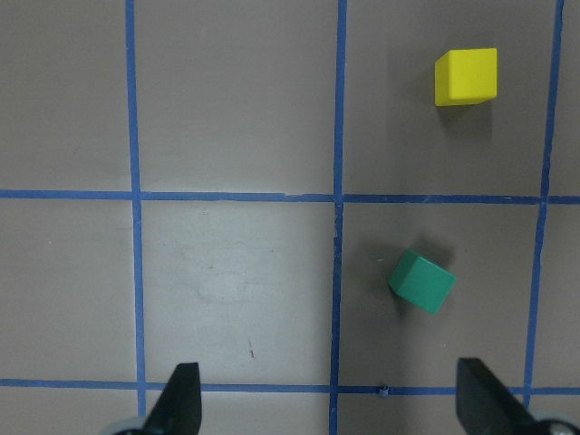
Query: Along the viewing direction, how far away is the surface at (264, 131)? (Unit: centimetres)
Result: roughly 48.4 centimeters
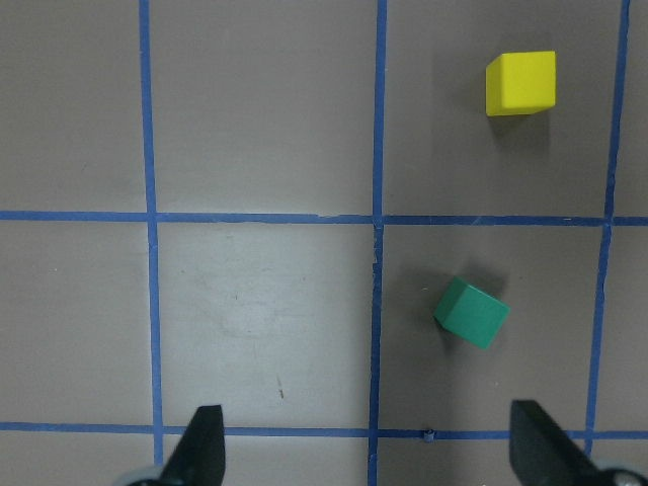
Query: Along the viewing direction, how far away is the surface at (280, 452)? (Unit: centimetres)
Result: roughly 52.4 centimeters
